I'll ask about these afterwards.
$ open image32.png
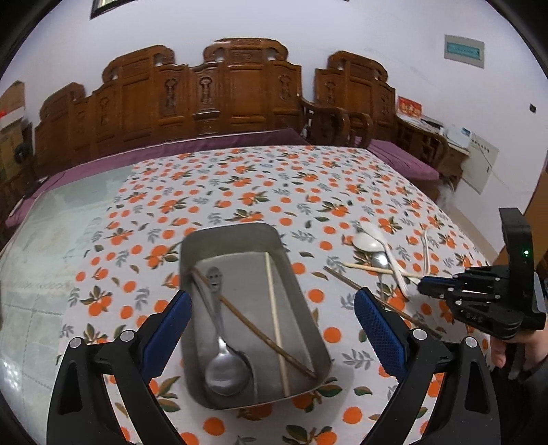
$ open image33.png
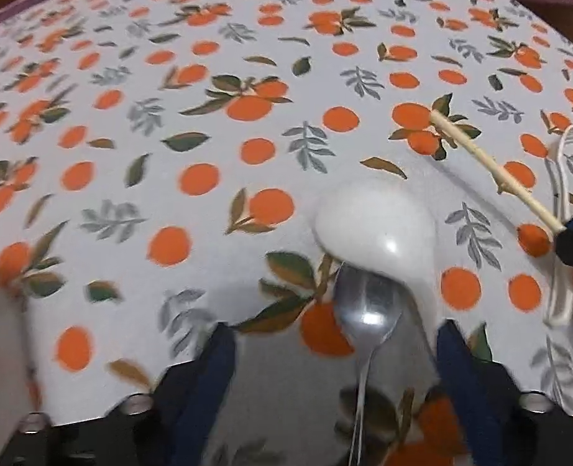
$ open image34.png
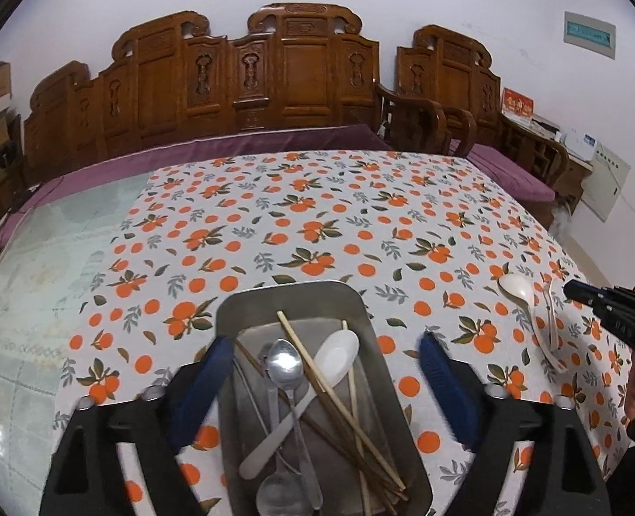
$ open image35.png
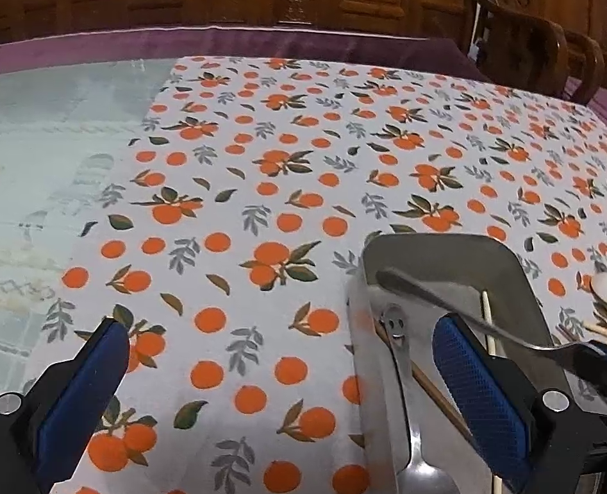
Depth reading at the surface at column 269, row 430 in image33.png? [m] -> In camera coordinates, the surface at column 269, row 430 in image33.png has a depth of 0.130 metres.
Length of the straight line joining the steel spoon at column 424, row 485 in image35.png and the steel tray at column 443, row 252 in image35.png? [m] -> The distance from the steel spoon at column 424, row 485 in image35.png to the steel tray at column 443, row 252 in image35.png is 0.164 metres.
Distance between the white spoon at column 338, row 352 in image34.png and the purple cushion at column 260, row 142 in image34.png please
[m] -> The vector from the white spoon at column 338, row 352 in image34.png to the purple cushion at column 260, row 142 in image34.png has a length of 0.946 metres.
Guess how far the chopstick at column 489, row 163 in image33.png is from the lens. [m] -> Relative to the camera, the chopstick at column 489, row 163 in image33.png sits at a depth of 0.161 metres.
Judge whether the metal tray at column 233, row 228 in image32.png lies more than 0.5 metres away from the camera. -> No
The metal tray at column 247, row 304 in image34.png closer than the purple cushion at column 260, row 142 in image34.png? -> Yes
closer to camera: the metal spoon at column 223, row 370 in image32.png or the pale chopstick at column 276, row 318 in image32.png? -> From the camera's viewpoint, the closer of the metal spoon at column 223, row 370 in image32.png and the pale chopstick at column 276, row 318 in image32.png is the metal spoon.
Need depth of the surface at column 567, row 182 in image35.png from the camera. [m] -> Looking through the camera, the surface at column 567, row 182 in image35.png is about 0.433 metres away.
